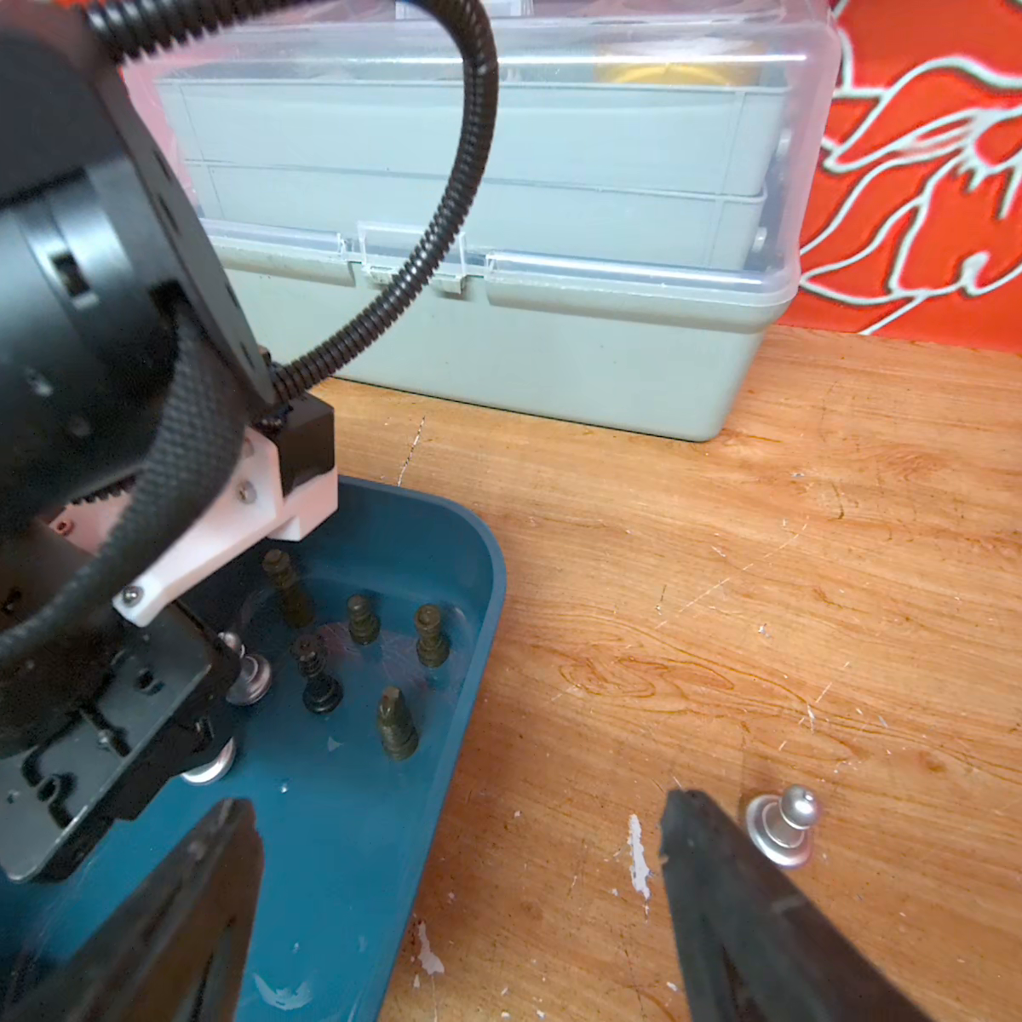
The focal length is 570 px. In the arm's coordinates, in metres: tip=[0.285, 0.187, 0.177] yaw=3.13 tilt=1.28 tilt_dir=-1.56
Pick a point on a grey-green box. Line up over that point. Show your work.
Grey-green box: pixel (501, 371)
Where the gripper would land: (494, 998)
Offset right in the image: about 0.016 m
Offset up in the image: about 0.309 m
Image right, in the arm's axes = (cos(yaw), sin(yaw)) = (cos(3.13), sin(3.13)) = (-1.000, 0.012)
Image up, in the arm's axes = (-sin(yaw), cos(yaw)) = (-0.012, -1.000)
Move = offset right * image right + offset up * image up = 0.016 * (-1.000, 0.012) + 0.309 * (-0.012, -1.000) = (-0.020, -0.309) m
Goal = tip + move = (0.285, 0.187) + (-0.020, -0.309) = (0.265, -0.122) m
Distance to move = sqrt((-0.020)^2 + (-0.309)^2) = 0.310 m
Lined up before moving (within 0.02 m)? 0.310 >= 0.02, so no
